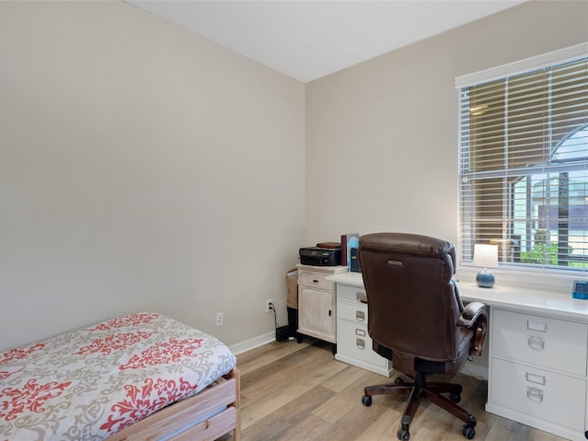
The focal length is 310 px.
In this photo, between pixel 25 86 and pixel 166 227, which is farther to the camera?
pixel 166 227

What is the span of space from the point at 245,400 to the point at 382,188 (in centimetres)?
212

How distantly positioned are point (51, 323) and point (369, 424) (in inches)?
79.8

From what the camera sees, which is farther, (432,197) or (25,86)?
(432,197)

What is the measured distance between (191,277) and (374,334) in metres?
1.51

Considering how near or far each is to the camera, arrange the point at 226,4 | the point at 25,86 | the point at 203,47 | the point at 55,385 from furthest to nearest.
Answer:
the point at 203,47
the point at 226,4
the point at 25,86
the point at 55,385

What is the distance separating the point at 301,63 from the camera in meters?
3.13

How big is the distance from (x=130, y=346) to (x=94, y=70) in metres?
1.78

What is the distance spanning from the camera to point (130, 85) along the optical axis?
7.36 feet

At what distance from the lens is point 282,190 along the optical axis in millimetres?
3379

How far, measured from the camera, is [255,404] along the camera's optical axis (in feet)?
6.82

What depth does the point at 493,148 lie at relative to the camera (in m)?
2.44

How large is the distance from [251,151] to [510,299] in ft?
7.78

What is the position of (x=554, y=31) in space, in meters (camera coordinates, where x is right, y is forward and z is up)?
(1.78, 2.14, 1.29)

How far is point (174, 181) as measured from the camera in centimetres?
249

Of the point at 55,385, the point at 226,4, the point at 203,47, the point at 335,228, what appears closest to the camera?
the point at 55,385

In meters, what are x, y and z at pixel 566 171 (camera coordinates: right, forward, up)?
(1.86, 2.14, 0.33)

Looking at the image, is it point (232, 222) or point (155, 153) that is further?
point (232, 222)

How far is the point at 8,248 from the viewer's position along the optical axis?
5.83 feet

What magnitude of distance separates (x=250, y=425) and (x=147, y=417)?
75cm

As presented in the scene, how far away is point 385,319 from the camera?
186 cm

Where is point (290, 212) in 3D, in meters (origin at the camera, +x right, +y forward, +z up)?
(-0.04, 3.46, 0.09)

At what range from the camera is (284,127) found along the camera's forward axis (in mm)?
3402
